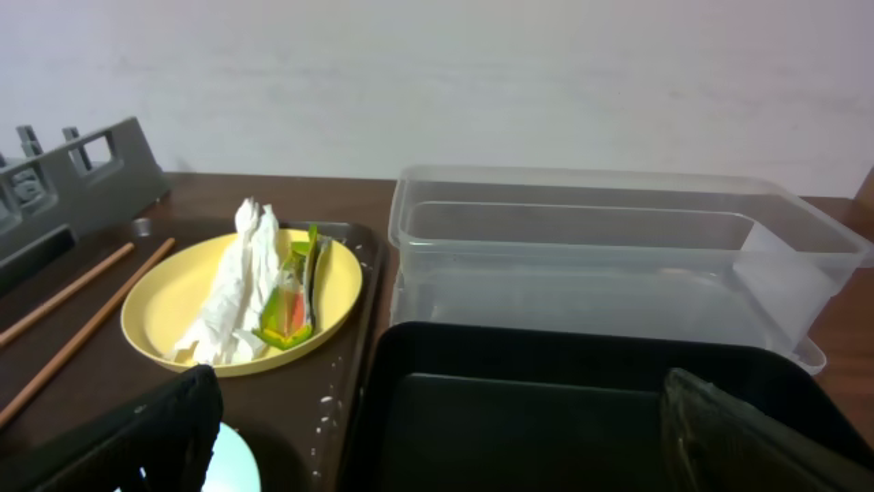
(1) If the left and right halves of the photo were swapped, would the chopstick located at x=99, y=319 end up in the left half?
Solution: no
(2) Is it false that the yellow plate located at x=165, y=299 sits left of the photo's centre?
Solution: no
